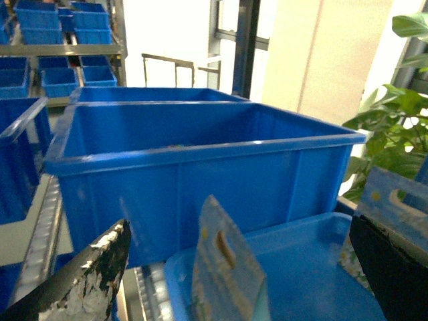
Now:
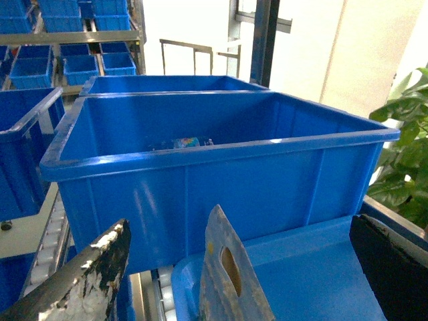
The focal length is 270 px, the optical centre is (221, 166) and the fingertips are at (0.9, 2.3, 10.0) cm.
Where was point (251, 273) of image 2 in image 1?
[243, 246]
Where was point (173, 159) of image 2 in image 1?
[167, 157]
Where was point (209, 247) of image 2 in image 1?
[203, 233]
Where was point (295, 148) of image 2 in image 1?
[275, 148]
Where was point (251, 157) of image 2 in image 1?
[237, 156]
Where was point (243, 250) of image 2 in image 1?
[235, 230]
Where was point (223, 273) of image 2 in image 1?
[217, 254]
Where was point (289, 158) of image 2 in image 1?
[271, 158]
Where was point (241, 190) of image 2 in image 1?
[228, 188]
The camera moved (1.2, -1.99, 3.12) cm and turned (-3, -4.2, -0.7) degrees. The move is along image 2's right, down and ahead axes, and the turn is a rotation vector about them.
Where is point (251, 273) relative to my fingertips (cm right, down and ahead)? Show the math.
In image 1: (243, 246)
Lens distortion: small
With the camera's turn undone = (243, 246) rotated by (3, 4.2, 0.7) degrees = (262, 232)
Shift in y = 232 - 273 = -41 px
Pixels from centre = 232 - 166 = 66 px
Depth = (focal length × move down - pixels from centre × move ahead) / shift = (270 × (-1.99) - 66 × 3.12) / (-41) = (-537.3 - 205.92) / (-41) = -743.22 / (-41) = 18.1 cm
Right of the camera = (x - centre x) × depth / focal length = (251 - 221) × 18.1 / 270 = 2.0 cm
Down from the camera = (y - centre y) × depth / focal length = (273 - 166) × 18.1 / 270 = 7.2 cm
Offset = (right, down, depth) - fingertips = (2.0, 7.2, 18.1) - (0.9, 2.3, 10.0) = (1.1, 4.9, 8.1) cm
If I closed now, would that point be between the fingertips? no
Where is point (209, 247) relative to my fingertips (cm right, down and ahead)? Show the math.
In image 1: (203, 233)
Lens distortion: small
With the camera's turn undone = (203, 233) rotated by (3, 4.2, 0.7) degrees = (222, 218)
Shift in y = 218 - 247 = -29 px
Pixels from centre = 218 - 166 = 52 px
Depth = (focal length × move down - pixels from centre × move ahead) / shift = (270 × (-1.99) - 52 × 3.12) / (-29) = (-537.3 - 162.24) / (-29) = -699.54 / (-29) = 24.1 cm
Right of the camera = (x - centre x) × depth / focal length = (209 - 221) × 24.1 / 270 = -1.1 cm
Down from the camera = (y - centre y) × depth / focal length = (247 - 166) × 24.1 / 270 = 7.2 cm
Offset = (right, down, depth) - fingertips = (-1.1, 7.2, 24.1) - (0.9, 2.3, 10.0) = (-2.0, 4.9, 14.1) cm
If I closed now, would that point be between the fingertips? no
